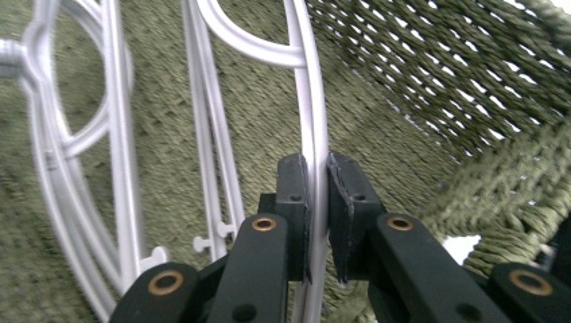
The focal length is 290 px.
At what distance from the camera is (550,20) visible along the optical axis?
0.124 metres

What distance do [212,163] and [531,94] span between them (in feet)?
0.635

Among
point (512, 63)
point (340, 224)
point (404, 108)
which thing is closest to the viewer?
point (340, 224)

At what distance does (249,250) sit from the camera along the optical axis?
6.3 centimetres

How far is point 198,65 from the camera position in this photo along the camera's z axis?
230 mm

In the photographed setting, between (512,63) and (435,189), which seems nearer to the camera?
(512,63)

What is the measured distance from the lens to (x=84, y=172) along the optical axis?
8.03 inches

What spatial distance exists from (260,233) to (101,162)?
0.610ft

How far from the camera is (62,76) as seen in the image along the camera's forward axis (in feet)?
0.731

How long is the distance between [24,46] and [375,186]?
0.224 metres

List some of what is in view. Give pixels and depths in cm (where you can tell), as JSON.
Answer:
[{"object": "hanger", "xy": [314, 128]}, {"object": "basket", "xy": [416, 81], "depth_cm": 20.6}]

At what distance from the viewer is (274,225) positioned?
0.072 meters

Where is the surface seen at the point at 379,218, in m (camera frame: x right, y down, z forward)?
(0.024, 0.015, 0.075)

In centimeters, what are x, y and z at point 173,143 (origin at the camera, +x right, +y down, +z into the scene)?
(-8.3, -1.3, 21.3)

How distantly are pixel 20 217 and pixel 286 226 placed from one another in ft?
0.645

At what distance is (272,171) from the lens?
21.3cm

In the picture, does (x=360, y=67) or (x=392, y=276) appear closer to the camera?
(x=392, y=276)

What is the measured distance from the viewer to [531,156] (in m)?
0.141
